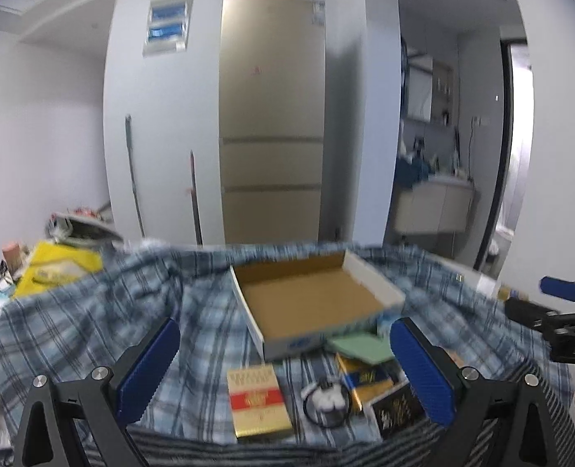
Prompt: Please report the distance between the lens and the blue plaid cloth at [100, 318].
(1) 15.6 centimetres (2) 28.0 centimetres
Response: 2

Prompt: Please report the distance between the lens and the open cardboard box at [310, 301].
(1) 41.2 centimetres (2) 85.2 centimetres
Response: 1

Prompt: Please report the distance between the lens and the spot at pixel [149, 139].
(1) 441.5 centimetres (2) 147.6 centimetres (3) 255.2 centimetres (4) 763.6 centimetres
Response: 2

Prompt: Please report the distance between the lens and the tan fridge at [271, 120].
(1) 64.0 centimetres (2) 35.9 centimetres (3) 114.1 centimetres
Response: 3

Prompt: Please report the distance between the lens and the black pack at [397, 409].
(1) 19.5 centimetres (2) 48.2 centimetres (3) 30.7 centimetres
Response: 1

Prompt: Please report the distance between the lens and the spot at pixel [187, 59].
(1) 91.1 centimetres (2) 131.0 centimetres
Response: 2

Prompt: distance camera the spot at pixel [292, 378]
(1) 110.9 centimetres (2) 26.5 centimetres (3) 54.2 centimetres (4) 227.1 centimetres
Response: 2

